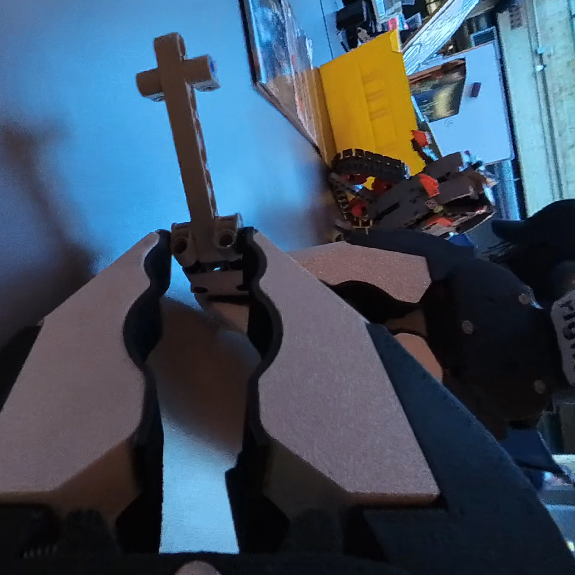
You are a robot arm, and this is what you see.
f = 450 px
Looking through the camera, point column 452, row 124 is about 379.5 centimeters away.
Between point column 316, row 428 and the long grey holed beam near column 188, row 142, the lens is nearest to point column 316, row 428.
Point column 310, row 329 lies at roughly 9.6 centimeters from the camera.
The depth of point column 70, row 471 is 6.2 centimeters.
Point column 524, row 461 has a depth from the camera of 132.9 centimeters.
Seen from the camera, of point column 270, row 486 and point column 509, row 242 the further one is point column 509, row 242.
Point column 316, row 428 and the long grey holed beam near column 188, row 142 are 9.7 centimeters apart.
